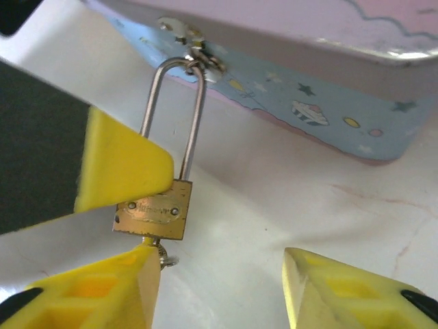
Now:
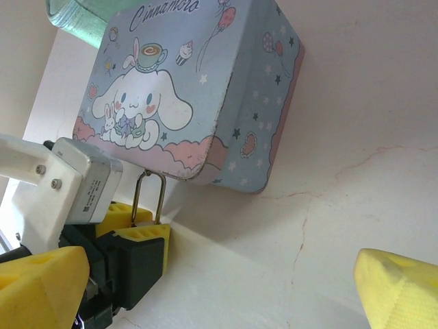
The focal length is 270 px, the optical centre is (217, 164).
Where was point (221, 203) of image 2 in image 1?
[257, 171]
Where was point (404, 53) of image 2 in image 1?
out of view
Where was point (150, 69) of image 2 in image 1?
out of view
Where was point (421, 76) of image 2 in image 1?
out of view
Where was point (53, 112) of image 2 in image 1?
out of view
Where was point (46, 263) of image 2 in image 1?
on the gripper
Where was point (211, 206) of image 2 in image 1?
[239, 169]
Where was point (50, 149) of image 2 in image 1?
out of view
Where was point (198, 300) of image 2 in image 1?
[171, 296]
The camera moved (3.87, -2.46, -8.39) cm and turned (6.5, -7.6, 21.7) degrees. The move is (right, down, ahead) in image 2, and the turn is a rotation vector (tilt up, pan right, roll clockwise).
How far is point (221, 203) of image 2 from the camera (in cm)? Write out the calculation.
In image 1: (257, 171)
Lens distortion: small
With the camera's turn undone = (257, 171) rotated by (-6.5, 7.6, -21.7) degrees = (300, 179)
Shift in x = 300 − 221 = 79 px
Pixels from centre = 300 − 217 = 83 px
Depth = (focal length × move right − pixels from centre × move ahead) / shift = (270 × 3.87 − 83 × (-8.39)) / 79 = (1044.9 − (-696.37)) / 79 = 1741.27 / 79 = 22.0 cm
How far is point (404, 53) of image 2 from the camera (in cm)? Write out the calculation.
In image 1: out of view, so can't triangulate
Estimated depth ≈ 15.9 cm
